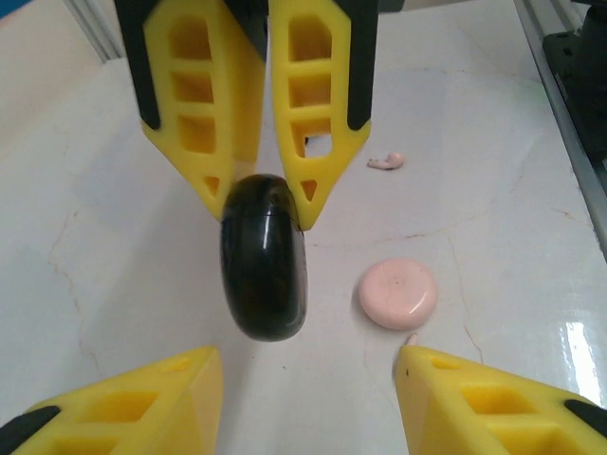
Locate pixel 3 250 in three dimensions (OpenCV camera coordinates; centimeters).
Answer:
(-32.2, 2.7, 39.4)

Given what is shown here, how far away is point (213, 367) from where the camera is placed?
0.086 m

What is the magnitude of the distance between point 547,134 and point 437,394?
334 mm

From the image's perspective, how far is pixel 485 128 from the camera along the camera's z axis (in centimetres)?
34.4

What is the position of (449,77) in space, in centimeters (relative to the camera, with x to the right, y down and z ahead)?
(16.1, -16.5, 41.2)

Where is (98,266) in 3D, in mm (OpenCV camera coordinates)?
(-192, 39, 344)

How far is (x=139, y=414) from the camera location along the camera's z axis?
2.73 inches

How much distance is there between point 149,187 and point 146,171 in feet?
0.111

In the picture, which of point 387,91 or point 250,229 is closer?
point 250,229

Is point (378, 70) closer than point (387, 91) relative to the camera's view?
No

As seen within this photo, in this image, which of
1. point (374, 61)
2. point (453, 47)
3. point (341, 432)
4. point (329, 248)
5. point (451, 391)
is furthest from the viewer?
point (453, 47)

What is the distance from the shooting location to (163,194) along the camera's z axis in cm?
39.4

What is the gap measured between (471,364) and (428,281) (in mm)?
166

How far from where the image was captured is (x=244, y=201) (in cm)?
10.1

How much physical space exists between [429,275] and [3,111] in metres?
0.682

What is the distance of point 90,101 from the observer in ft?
1.992

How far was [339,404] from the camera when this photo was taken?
0.218m

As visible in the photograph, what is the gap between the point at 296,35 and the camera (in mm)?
92

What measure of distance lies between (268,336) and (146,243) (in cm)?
28.4

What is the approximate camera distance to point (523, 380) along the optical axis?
69 millimetres

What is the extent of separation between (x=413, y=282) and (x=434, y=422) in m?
0.176

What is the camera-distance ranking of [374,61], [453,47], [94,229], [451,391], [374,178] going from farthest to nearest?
[453,47]
[94,229]
[374,178]
[374,61]
[451,391]

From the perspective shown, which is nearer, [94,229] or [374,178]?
[374,178]
